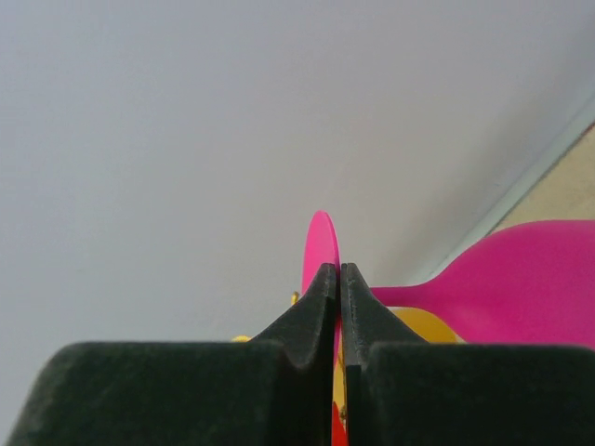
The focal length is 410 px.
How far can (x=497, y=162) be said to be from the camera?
1.535 ft

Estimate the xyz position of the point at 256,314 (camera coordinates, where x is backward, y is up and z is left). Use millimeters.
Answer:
(-537, -120, 53)

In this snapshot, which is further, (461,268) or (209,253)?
(209,253)

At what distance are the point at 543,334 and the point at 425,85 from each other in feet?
0.90

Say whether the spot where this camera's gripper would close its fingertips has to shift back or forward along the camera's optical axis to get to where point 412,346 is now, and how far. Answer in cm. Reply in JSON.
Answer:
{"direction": "back", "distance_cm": 11.5}

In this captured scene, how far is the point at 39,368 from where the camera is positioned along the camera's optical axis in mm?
490

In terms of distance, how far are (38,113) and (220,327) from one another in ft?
1.05

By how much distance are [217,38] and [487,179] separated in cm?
35.5

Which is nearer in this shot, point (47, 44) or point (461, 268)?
point (461, 268)

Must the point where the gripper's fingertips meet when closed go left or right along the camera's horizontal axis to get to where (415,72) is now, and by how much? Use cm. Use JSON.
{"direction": "right", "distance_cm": 9.1}

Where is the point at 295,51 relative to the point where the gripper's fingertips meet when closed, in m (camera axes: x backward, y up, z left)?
(-0.172, 0.152, 0.017)

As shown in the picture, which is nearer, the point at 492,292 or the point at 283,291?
the point at 492,292

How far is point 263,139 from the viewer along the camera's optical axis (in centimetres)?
36.7

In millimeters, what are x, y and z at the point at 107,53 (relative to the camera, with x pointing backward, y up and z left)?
(-302, 120, 133)

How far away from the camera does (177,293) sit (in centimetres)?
46.8

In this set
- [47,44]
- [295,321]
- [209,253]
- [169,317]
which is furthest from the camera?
[169,317]

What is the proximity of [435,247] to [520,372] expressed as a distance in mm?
547

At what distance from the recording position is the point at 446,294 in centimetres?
16.7

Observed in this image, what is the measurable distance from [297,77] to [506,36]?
0.20 meters

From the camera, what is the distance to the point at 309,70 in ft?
1.09

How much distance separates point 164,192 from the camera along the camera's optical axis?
0.38 metres

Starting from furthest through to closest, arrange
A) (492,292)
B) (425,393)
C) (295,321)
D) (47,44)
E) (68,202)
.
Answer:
(68,202) → (47,44) → (492,292) → (295,321) → (425,393)

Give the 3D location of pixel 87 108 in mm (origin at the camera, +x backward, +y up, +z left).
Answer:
(-322, 86, 156)

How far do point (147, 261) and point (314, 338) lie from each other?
380 millimetres

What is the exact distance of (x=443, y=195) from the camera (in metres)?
0.48

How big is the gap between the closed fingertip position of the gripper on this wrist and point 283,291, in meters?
0.38

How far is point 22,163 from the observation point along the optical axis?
13.26 inches
